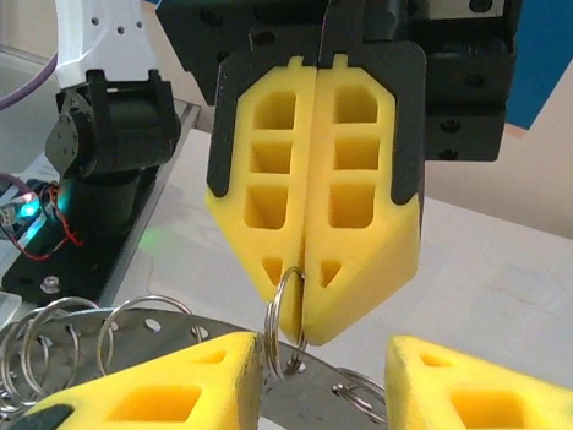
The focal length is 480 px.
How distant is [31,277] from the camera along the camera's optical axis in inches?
14.92

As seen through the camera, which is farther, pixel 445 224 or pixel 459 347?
pixel 445 224

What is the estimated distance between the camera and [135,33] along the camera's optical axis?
1.185ft

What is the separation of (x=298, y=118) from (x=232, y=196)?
0.95 inches

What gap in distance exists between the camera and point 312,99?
113 millimetres

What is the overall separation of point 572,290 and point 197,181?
51.0 centimetres

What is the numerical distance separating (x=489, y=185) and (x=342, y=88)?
0.74m

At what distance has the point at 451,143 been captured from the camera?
0.512 ft

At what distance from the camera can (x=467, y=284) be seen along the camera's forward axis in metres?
0.56

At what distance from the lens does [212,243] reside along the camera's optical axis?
19.09 inches

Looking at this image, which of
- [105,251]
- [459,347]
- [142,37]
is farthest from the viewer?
[459,347]

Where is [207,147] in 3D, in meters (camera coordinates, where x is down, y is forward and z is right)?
(-0.088, 0.629, -0.102)

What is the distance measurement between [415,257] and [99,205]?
1.136 ft

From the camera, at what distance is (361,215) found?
11.2 cm

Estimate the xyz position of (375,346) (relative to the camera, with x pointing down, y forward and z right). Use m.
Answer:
(0.119, 0.441, 0.081)

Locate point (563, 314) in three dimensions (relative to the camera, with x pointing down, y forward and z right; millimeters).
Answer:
(122, 574, 340)

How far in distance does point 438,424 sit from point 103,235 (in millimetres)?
406

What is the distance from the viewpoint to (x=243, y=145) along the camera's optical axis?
116 millimetres

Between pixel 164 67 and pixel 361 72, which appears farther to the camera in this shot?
pixel 164 67

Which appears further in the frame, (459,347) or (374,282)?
(459,347)

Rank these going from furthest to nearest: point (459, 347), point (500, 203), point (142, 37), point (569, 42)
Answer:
point (500, 203)
point (569, 42)
point (459, 347)
point (142, 37)

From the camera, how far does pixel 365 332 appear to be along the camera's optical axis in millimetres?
451

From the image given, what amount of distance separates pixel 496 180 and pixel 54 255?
65.5cm
